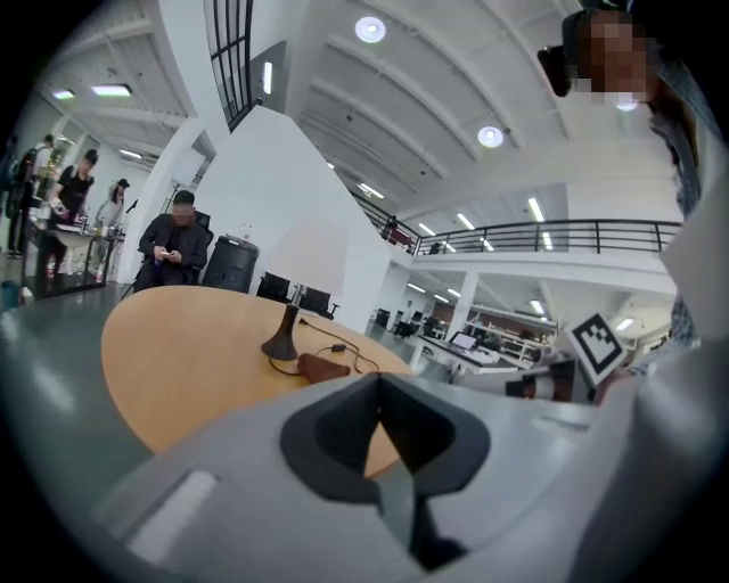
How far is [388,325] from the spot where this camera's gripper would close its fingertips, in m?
5.31

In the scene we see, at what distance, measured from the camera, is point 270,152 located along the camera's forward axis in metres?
2.10

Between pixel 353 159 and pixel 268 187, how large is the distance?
4.04 meters

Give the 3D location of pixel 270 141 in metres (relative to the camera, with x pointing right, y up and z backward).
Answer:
(-1.654, 2.456, -2.062)

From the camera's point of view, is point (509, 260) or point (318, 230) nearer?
point (318, 230)

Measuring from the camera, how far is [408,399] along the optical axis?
74 millimetres

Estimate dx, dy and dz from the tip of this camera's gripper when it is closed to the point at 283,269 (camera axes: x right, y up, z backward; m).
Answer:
(-0.190, 0.096, -0.222)

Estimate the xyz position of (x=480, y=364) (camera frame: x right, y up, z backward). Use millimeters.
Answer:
(846, -584, -1126)

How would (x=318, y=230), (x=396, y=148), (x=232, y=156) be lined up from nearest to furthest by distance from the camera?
(x=318, y=230)
(x=232, y=156)
(x=396, y=148)

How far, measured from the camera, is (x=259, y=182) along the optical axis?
2093 mm

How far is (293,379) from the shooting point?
307 mm

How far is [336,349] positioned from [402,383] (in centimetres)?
49.9

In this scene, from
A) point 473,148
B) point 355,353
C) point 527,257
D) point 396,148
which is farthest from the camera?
point 396,148

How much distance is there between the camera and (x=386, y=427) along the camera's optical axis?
0.09 metres

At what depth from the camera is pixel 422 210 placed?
198.16 inches

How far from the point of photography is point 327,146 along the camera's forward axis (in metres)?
4.55

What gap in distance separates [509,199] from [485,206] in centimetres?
70.8

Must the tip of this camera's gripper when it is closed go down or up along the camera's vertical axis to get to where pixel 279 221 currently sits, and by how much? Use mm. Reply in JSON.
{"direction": "up", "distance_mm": 1109}

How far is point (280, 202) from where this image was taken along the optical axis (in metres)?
2.33

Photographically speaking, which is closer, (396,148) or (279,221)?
(279,221)

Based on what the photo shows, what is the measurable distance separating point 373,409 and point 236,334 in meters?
0.45

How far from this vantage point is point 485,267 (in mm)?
3148

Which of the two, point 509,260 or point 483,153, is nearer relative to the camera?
point 509,260

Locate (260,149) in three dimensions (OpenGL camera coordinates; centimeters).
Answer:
(-176.7, 225.0, -200.1)

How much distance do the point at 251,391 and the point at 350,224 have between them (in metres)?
3.22

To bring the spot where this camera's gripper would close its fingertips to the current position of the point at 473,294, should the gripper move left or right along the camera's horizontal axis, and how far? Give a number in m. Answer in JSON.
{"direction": "right", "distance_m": 2.146}

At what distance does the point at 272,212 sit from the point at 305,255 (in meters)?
2.61
